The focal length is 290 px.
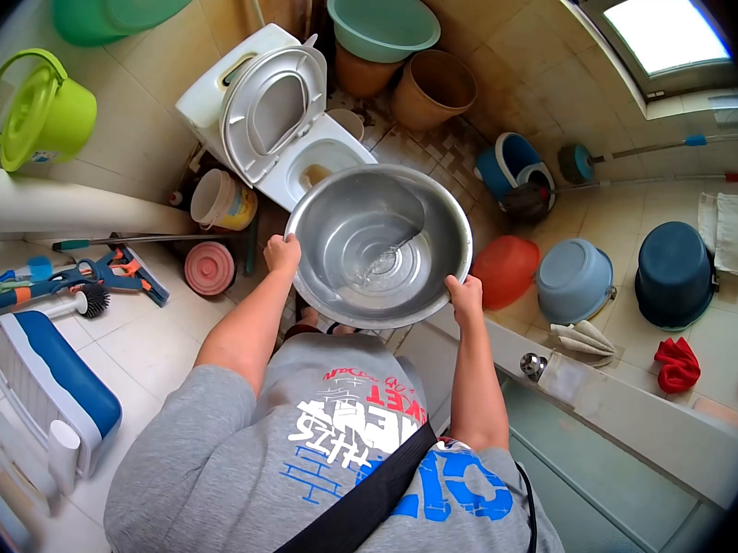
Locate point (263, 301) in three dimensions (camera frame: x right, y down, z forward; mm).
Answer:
(-166, 39, 427)

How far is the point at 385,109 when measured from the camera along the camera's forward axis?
1309 mm

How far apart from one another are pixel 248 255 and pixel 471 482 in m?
1.208

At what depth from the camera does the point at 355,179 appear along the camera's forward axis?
69.1cm

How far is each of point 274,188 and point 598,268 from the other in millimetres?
1126

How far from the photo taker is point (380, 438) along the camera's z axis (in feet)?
0.890

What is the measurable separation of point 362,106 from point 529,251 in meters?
1.072

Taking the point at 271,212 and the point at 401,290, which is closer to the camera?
the point at 401,290

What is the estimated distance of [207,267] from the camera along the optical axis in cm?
97.5

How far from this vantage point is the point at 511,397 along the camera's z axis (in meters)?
0.608

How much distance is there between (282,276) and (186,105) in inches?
19.79

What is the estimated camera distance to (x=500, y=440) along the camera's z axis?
13.95 inches

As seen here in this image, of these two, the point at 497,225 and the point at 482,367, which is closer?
the point at 482,367

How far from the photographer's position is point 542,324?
0.929 metres

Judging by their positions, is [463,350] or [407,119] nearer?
[463,350]

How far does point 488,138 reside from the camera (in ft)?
4.581

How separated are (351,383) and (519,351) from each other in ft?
1.720

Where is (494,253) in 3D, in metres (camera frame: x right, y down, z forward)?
(0.583, -0.108, 1.226)

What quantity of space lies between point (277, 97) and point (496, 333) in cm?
92.0

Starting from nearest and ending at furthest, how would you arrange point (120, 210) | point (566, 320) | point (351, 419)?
point (351, 419) → point (120, 210) → point (566, 320)

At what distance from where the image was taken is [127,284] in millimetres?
596

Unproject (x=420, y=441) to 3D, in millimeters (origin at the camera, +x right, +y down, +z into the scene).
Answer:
(63, 195, 292)

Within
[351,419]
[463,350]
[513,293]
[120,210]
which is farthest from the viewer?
[513,293]
